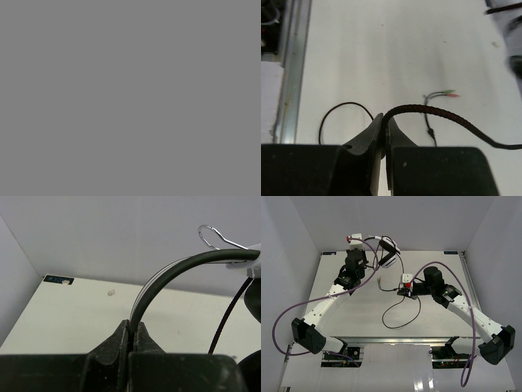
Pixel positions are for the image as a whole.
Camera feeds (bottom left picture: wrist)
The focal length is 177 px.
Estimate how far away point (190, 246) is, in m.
0.495
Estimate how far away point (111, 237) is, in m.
0.508
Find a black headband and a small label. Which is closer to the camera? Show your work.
Black headband: pixel (180, 267), depth ≈ 11.7 cm
Small label: pixel (58, 279), depth ≈ 65.4 cm
Depths: 11.7 < 65.4
Closer: black headband
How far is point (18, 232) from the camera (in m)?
0.534
